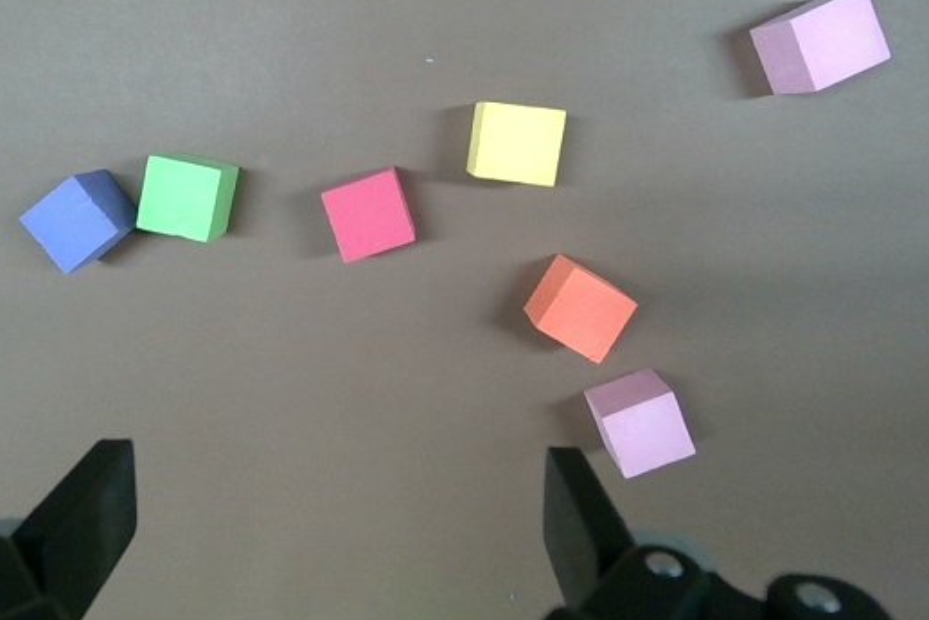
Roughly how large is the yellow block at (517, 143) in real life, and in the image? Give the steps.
Physical size ≈ 6.9 cm
Opposite edges: (472, 138), (559, 148)
Apparent size = √((559 − 472)² + (148 − 138)²) = 88 px
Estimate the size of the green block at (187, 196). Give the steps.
Physical size ≈ 7.1 cm
Opposite edges: (142, 188), (230, 205)
Apparent size = √((230 − 142)² + (205 − 188)²) = 90 px
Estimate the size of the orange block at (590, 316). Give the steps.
Physical size ≈ 7.5 cm
Opposite edges: (539, 285), (619, 334)
Apparent size = √((619 − 539)² + (334 − 285)²) = 94 px
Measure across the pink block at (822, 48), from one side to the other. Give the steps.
Physical size ≈ 6.4 cm
Opposite edges: (807, 6), (835, 84)
Apparent size = √((835 − 807)² + (84 − 6)²) = 83 px
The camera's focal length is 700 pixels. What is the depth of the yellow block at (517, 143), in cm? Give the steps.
Distance = focal length × physical size / apparent size = 700 × 6.9 / 88 = 54.9 cm
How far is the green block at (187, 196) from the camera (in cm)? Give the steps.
Distance = focal length × physical size / apparent size = 700 × 7.1 / 90 = 55.2 cm
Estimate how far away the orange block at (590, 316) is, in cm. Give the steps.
Distance = focal length × physical size / apparent size = 700 × 7.5 / 94 = 55.9 cm
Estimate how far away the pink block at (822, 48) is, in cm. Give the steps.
Distance = focal length × physical size / apparent size = 700 × 6.4 / 83 = 54.0 cm
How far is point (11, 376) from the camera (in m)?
0.64
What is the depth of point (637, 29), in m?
0.59
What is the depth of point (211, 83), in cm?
60.2
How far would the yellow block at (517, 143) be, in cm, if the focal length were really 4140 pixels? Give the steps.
Distance = focal length × physical size / apparent size = 4140 × 6.9 / 88 = 324.6 cm
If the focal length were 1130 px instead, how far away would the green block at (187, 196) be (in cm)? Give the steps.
Distance = focal length × physical size / apparent size = 1130 × 7.1 / 90 = 89.1 cm
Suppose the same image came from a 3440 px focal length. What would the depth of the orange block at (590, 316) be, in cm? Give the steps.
Distance = focal length × physical size / apparent size = 3440 × 7.5 / 94 = 274.5 cm
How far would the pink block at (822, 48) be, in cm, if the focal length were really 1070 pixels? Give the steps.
Distance = focal length × physical size / apparent size = 1070 × 6.4 / 83 = 82.5 cm
